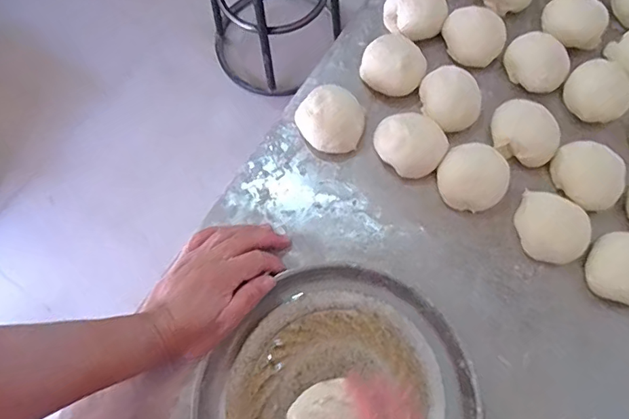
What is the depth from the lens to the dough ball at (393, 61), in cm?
53.2
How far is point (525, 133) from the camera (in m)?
0.503
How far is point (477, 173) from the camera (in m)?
0.488
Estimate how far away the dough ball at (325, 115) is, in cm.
51.7
